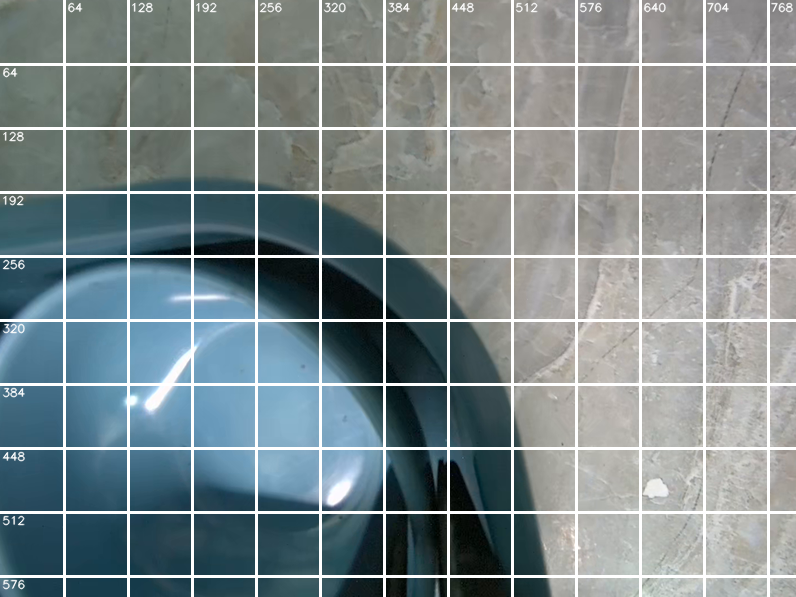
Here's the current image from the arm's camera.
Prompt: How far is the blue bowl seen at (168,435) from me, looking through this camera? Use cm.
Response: 12.5 centimeters

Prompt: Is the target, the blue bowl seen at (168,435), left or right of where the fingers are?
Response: left

